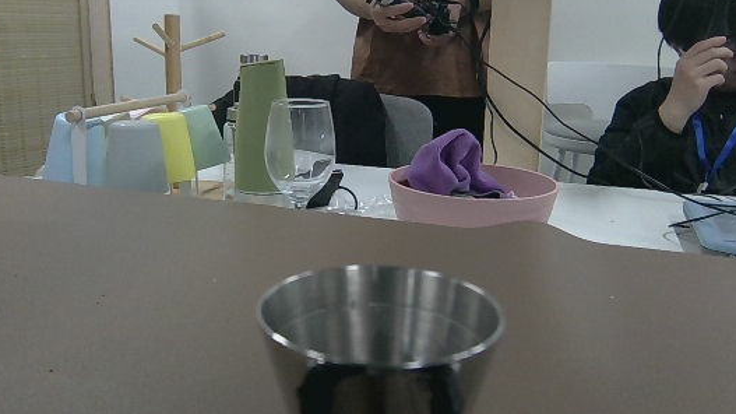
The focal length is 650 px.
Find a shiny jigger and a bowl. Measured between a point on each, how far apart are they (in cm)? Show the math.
Shiny jigger: at (381, 348), depth ≈ 15.0 cm
Bowl: at (534, 199), depth ≈ 70.0 cm
Offset in the image plane ≈ 21.7 cm
Depth offset = 70.0 - 15.0 = 55.0 cm
Total distance = √(offset in the image plane² + depth offset²) = √(21.7² + 55.0²) = 59.1 cm
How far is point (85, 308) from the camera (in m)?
0.398
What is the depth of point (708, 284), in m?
0.442
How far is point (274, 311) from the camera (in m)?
0.136
